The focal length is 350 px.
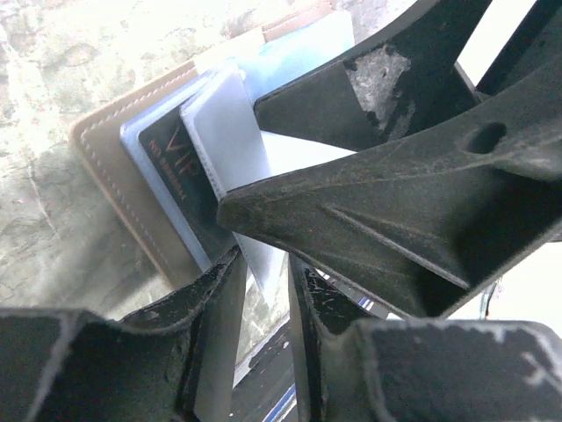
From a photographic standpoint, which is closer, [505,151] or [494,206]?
[505,151]

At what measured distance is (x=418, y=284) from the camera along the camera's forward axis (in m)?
0.11

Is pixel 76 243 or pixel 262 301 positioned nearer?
pixel 76 243

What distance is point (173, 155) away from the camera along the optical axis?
0.423 ft

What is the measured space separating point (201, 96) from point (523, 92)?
3.74 inches

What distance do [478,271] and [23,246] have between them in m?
0.14

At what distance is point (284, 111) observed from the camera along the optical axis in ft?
0.52

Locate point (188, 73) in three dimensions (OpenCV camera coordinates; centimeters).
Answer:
(-3.7, -5.7, 13.9)

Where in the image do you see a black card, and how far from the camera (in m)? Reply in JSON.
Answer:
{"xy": [180, 177], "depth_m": 0.134}

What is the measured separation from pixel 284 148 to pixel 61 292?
11.9 cm

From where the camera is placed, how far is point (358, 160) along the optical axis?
9.2 centimetres

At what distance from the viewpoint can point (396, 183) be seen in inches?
3.58

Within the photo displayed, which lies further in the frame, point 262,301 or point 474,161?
point 262,301

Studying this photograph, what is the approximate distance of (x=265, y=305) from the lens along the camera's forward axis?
21.2 cm

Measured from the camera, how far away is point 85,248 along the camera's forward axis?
5.04 inches

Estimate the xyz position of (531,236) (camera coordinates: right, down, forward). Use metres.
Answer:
(0.060, 0.006, 0.081)

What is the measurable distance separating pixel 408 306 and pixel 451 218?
33mm

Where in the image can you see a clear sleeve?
(233, 149)

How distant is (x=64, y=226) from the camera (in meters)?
0.12
